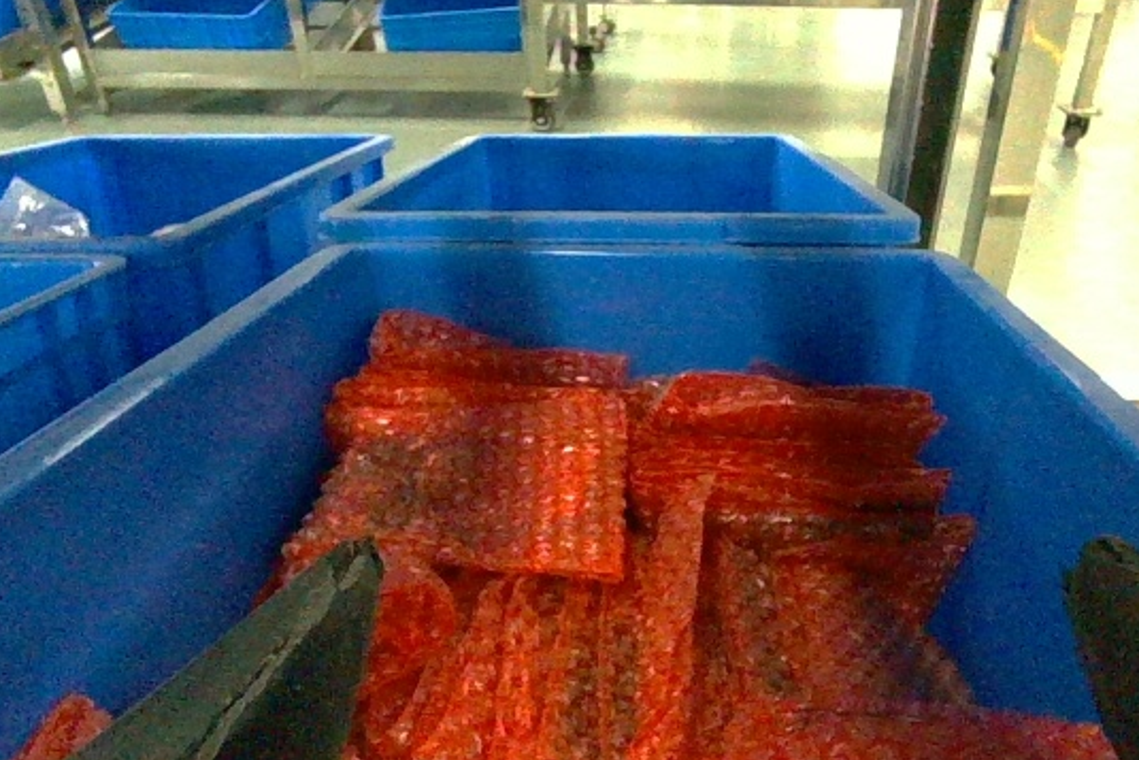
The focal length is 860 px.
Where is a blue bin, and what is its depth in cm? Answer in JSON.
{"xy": [526, 190], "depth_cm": 92.5}
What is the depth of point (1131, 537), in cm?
26.1
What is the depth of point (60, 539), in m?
0.247
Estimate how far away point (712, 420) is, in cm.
39.9
